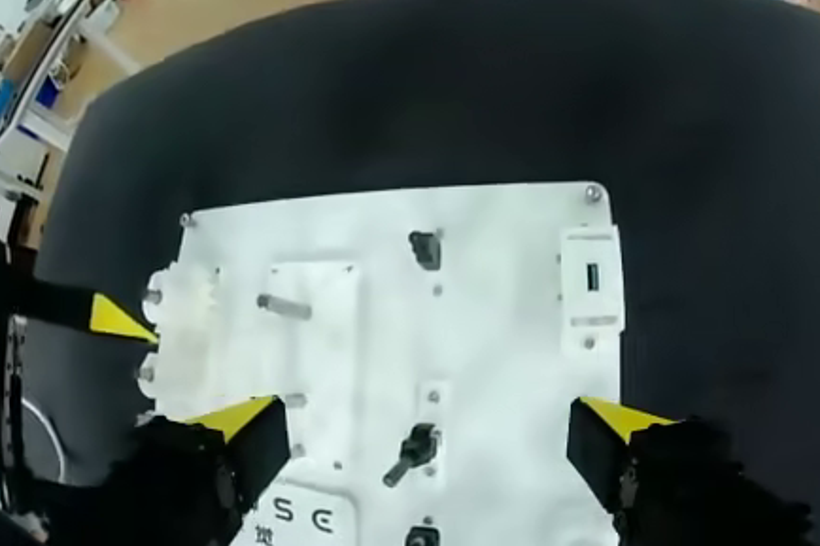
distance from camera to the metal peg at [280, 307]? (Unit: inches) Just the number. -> 7.3
